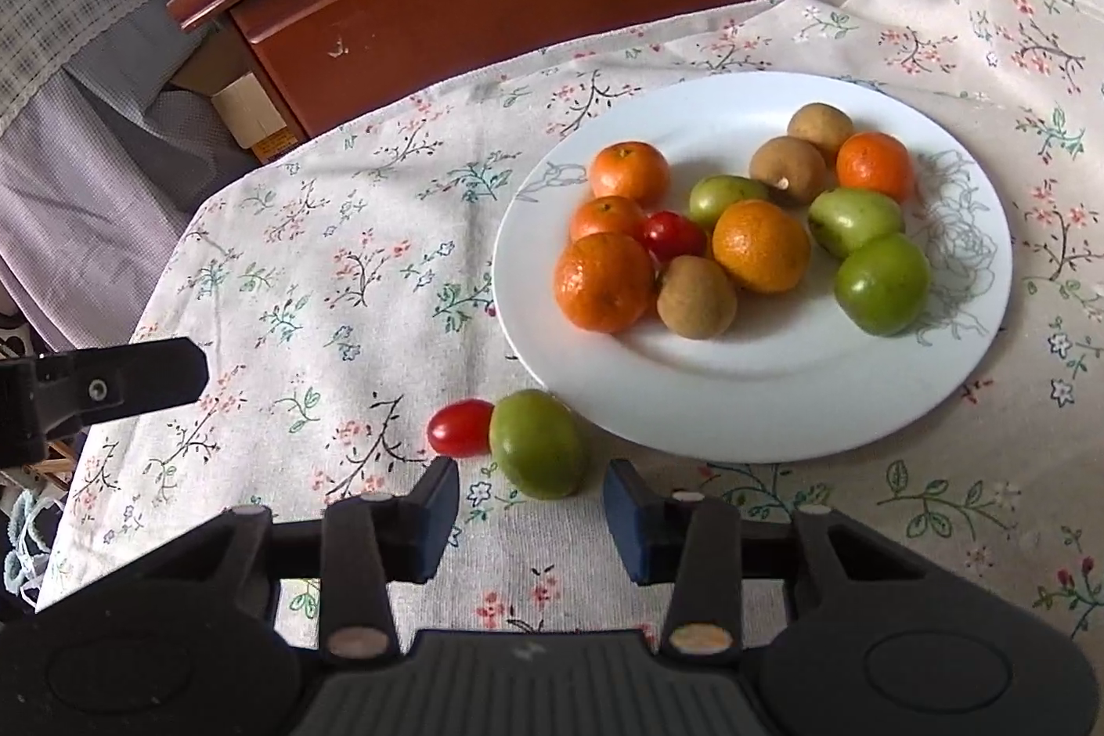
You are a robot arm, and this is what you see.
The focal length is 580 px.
Real dimensions only: which is smaller, the white plate at pixel <795, 385> or the green fruit at pixel <538, 449>? green fruit
The green fruit at pixel <538, 449>: which way does the brown kiwi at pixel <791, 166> have to move to get there, right or left? left
To bring the green fruit at pixel <538, 449> to the white plate at pixel <795, 385>, should the robot move it toward the left or the right side of the image? right
When the red tomato at pixel <669, 232> is moved to the green fruit at pixel <538, 449>, is the motion up or down in the image? down
